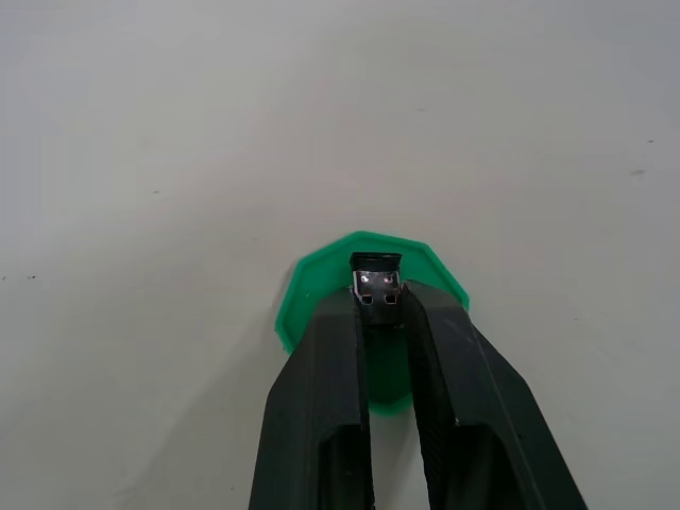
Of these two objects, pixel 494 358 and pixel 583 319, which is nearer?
pixel 494 358

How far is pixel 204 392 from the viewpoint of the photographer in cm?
10.8

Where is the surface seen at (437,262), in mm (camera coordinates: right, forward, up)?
(24, 112, -2)

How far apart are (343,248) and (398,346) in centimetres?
3.3

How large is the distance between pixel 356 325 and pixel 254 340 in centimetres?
4.8

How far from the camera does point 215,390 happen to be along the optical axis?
0.107 metres

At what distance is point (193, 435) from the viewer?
10.3 centimetres

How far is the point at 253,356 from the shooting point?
0.364ft

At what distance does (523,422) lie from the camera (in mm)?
60

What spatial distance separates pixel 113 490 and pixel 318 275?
0.234ft

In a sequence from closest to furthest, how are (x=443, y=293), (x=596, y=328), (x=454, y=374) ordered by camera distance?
1. (x=454, y=374)
2. (x=443, y=293)
3. (x=596, y=328)

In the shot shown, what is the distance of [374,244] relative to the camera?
0.117 metres

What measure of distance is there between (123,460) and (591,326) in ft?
0.407

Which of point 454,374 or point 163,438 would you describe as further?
point 163,438

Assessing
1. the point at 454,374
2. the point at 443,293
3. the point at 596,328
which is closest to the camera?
the point at 454,374

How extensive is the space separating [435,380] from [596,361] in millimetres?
64

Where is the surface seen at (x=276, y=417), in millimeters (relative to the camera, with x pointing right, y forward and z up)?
(-11, 63, -24)

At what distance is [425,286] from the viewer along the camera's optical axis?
92mm

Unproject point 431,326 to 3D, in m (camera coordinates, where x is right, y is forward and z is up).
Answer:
(0.015, 0.072, -0.012)

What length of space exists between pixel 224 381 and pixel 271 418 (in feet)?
0.163

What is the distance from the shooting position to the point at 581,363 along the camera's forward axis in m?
0.106

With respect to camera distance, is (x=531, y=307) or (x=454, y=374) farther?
(x=531, y=307)

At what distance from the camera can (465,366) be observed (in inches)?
2.59
